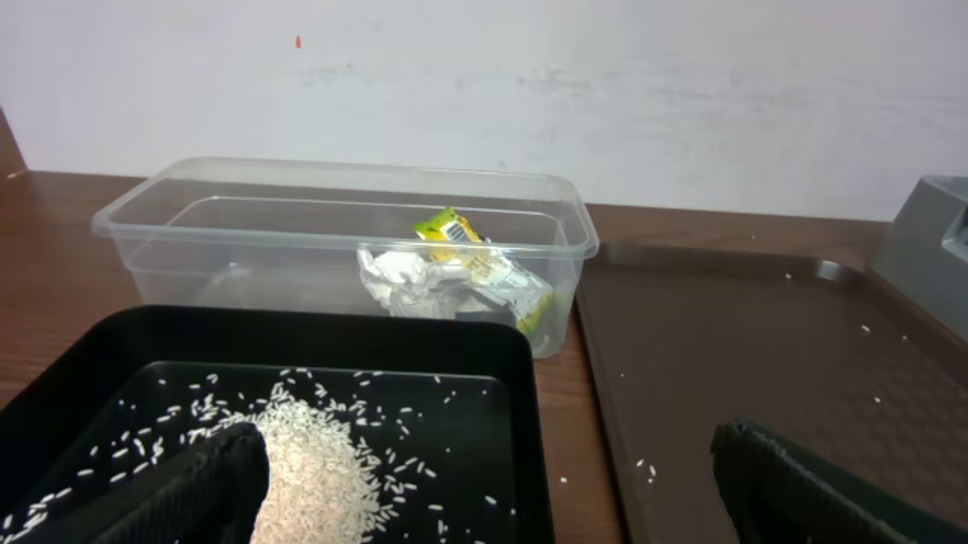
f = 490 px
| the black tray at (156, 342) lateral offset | 223 millimetres left. |
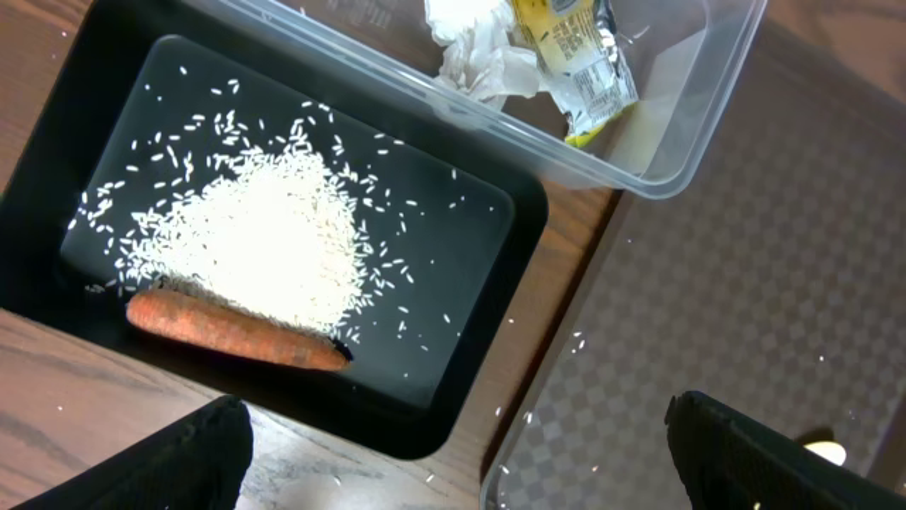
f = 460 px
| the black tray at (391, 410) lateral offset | 42 millimetres left. |
